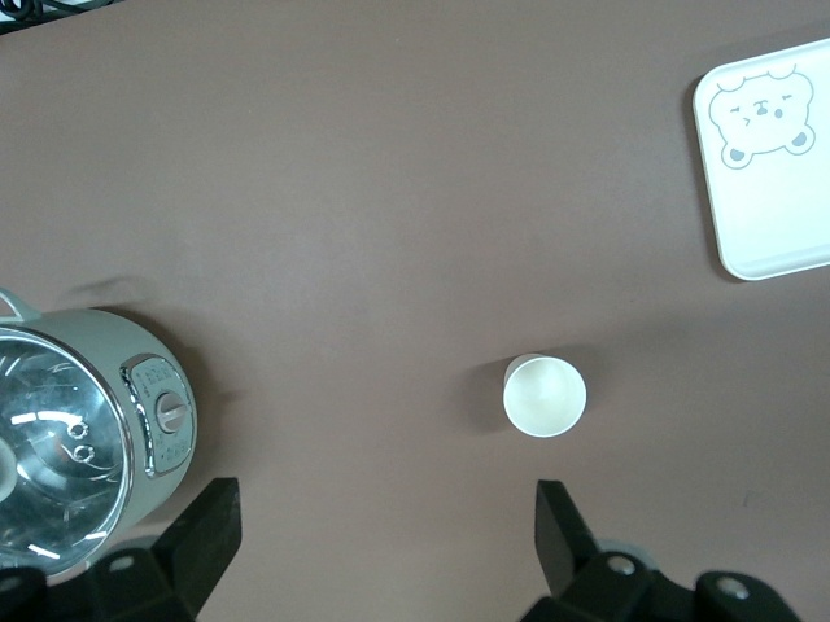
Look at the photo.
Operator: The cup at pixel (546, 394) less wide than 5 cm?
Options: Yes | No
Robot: No
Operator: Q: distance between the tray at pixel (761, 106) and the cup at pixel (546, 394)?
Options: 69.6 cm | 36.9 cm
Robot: 36.9 cm
